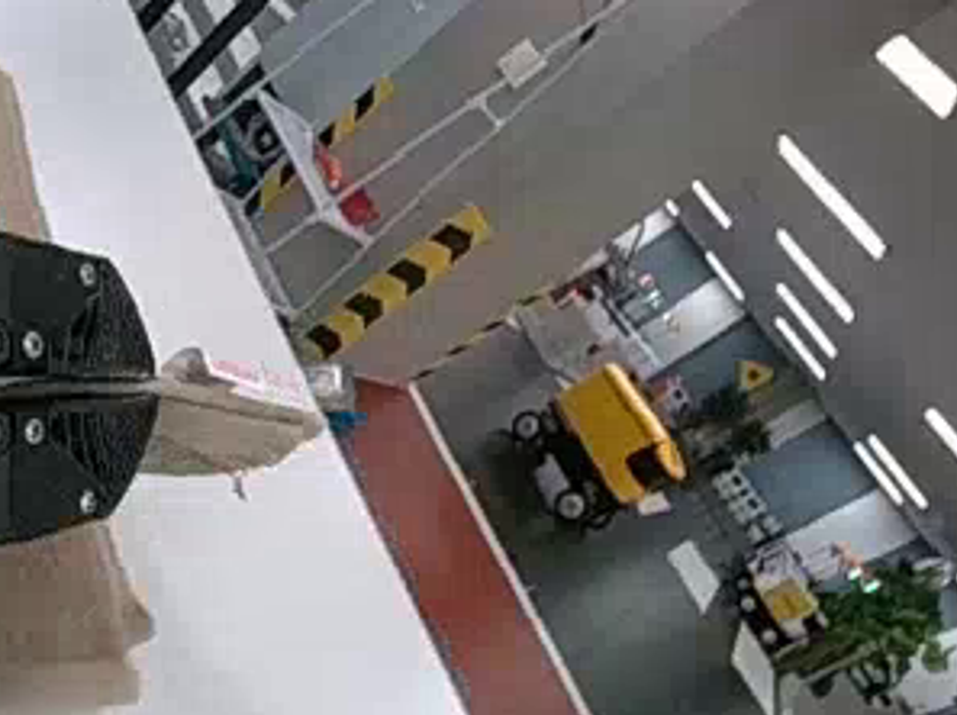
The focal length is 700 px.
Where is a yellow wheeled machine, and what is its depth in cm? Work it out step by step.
Location: (600, 446)
Endpoints: (567, 392), (628, 505)
Span in pixels = √((628 - 567)² + (505 - 392)²) = 128 px
Physical span ≈ 72.3 cm
Distance = focal length · physical span / span in pixels = 700 · 72.3 / 128 = 395.4 cm
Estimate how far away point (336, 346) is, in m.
2.48
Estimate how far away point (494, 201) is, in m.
2.21
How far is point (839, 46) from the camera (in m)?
2.28
